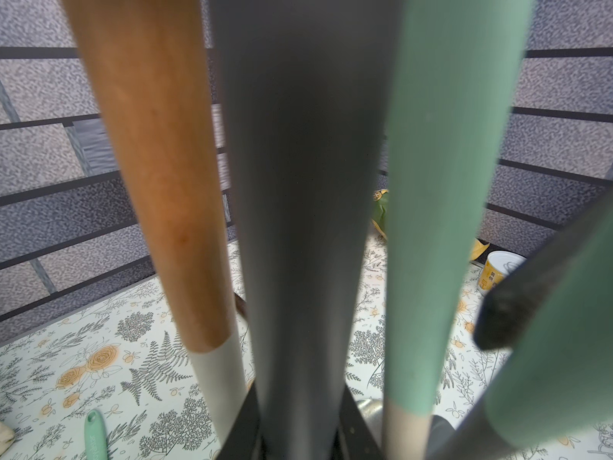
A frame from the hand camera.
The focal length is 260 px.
Distance of pixel column 37, row 233 from the lens? Measure in millimetres. 408 millimetres.
What distance is pixel column 540, row 143 from the camera at? Measure in millimetres. Close to 500 millimetres.
From this vantage point, how far off is pixel column 104, row 298? Measure in millimetres. About 489 millimetres.
Report the depth value at pixel column 594, row 169. Measure in millimetres. Pixel column 594, row 169 sits about 464 millimetres away.
